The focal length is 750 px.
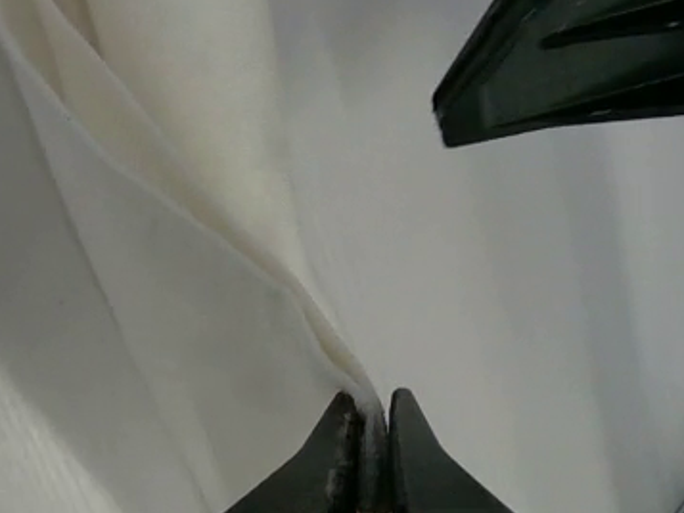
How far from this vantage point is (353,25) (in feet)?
0.870

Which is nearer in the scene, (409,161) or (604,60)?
(604,60)

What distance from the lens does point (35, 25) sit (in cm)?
18.8

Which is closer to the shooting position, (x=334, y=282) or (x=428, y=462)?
(x=428, y=462)

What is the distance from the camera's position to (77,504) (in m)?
0.209

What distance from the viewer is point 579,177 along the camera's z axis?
36.5 cm

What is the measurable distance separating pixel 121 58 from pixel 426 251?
5.57 inches

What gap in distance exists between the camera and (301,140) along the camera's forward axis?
25.3 cm

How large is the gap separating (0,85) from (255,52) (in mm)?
72

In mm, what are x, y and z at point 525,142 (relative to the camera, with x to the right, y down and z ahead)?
(82, -50, 335)

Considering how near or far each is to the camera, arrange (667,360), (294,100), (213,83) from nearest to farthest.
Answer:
(213,83), (294,100), (667,360)

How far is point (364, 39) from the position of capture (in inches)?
10.59

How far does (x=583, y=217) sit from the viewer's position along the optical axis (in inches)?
14.51

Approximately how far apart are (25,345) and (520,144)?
0.221 meters

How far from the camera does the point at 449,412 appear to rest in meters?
0.312

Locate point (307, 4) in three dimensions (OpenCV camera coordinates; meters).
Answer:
(-0.011, -0.082, 0.252)

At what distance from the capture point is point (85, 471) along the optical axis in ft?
0.690

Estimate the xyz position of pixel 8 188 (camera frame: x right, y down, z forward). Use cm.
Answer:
(-8.4, -1.7, 19.4)

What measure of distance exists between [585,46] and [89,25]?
0.415 ft

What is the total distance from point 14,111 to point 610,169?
0.289 meters

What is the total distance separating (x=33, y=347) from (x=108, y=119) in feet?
0.207

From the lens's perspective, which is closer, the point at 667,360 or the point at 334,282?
the point at 334,282

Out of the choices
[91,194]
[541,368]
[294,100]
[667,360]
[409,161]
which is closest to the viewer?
[91,194]
